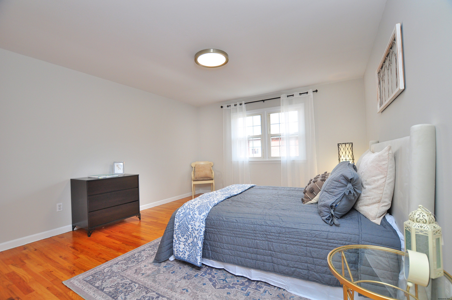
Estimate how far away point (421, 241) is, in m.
0.74
